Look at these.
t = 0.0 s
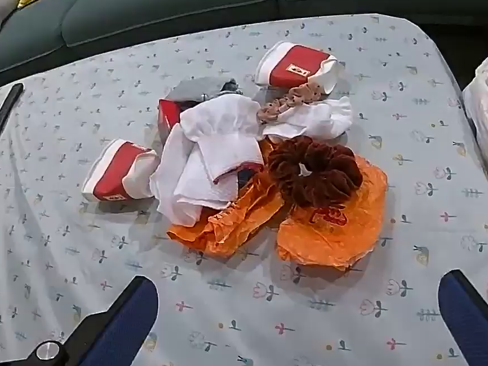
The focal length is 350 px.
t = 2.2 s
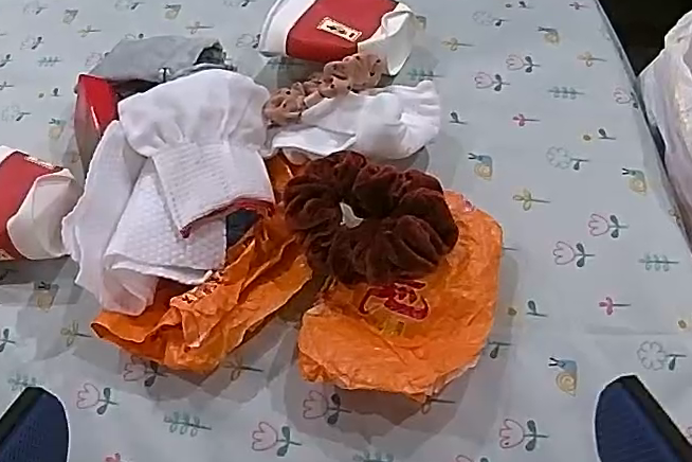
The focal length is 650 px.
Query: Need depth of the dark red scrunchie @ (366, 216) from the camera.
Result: Around 34.1 cm.
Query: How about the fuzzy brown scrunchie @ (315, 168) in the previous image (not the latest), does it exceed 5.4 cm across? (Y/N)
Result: Y.
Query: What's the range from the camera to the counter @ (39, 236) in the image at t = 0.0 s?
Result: Around 35.7 cm.
